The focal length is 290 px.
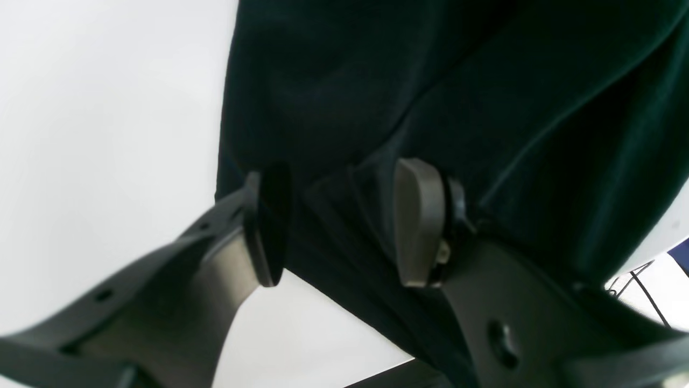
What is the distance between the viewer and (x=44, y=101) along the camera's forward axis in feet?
0.667

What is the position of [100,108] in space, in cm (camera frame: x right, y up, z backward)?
(-16.7, 5.9, -19.4)

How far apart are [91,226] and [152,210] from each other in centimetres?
6.4

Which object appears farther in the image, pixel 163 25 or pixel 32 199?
pixel 32 199

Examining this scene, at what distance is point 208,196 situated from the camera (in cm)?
19.6

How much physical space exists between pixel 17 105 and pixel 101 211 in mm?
98

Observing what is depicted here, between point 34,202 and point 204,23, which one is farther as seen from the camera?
point 34,202

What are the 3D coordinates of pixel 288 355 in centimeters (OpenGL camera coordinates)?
(-4.5, -11.7, -21.5)

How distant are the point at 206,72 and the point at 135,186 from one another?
0.100m

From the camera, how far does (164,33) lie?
17.1 centimetres

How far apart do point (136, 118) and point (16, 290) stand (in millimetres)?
243

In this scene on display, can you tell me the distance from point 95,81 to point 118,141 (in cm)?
4.0

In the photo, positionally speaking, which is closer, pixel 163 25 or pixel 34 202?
pixel 163 25

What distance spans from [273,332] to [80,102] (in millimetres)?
208

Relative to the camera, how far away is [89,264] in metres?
0.239

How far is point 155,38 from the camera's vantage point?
0.567 ft

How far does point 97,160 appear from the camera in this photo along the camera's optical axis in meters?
0.207

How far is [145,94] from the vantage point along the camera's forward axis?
18.4 cm

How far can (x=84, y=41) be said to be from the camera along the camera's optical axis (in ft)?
0.600

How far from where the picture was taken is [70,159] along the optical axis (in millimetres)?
212

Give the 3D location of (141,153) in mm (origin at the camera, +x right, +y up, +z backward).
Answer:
(-141, 30, -197)
